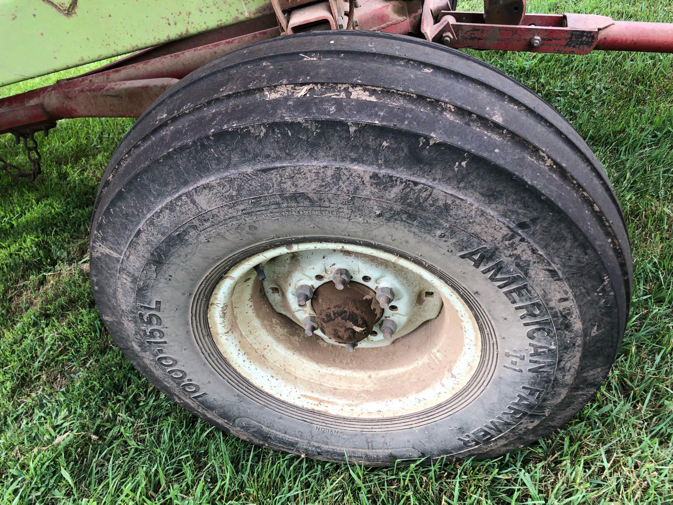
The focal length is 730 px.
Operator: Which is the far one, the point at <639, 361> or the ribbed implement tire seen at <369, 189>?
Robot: the point at <639, 361>
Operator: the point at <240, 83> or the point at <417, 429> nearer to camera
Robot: the point at <240, 83>
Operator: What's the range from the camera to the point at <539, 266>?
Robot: 41.0 inches
